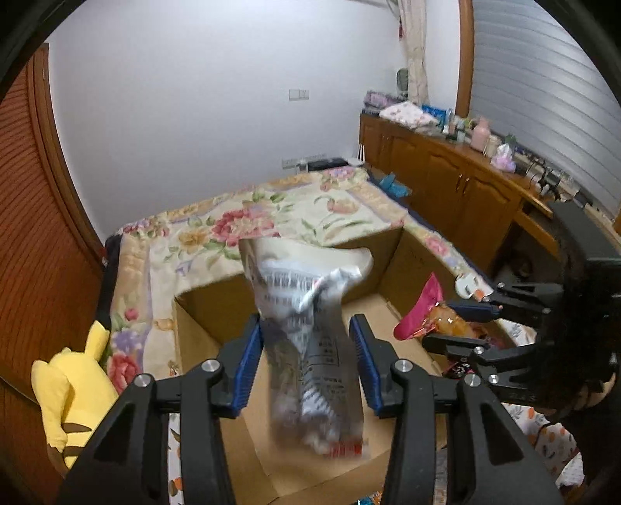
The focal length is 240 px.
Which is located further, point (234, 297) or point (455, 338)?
point (234, 297)

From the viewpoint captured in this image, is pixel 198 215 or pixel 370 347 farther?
pixel 198 215

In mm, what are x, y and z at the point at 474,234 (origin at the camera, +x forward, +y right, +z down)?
(1224, 1035, -144)

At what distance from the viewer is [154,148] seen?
1.367m

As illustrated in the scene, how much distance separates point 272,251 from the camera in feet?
0.378

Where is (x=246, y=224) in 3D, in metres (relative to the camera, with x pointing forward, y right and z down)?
(1.002, -0.268, -0.143)

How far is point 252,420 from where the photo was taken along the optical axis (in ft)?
0.771

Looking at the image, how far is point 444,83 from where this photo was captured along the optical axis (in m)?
1.267

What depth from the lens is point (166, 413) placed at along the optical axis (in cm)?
6.2

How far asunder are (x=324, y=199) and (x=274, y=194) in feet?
0.828

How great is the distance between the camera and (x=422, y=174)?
4.900ft

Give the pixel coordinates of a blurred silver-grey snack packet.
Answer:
(311, 350)

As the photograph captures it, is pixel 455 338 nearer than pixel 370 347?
No

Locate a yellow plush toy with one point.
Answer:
(74,392)

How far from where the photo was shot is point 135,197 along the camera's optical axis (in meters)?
1.517

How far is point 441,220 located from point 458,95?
1.017 metres

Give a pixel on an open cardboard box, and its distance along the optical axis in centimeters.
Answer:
(217, 307), 25.9 centimeters

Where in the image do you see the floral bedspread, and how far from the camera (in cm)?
[272, 214], 105.7 cm

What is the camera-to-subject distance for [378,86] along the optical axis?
1.704 meters

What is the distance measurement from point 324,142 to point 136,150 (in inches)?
62.24

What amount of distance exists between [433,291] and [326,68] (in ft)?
6.633
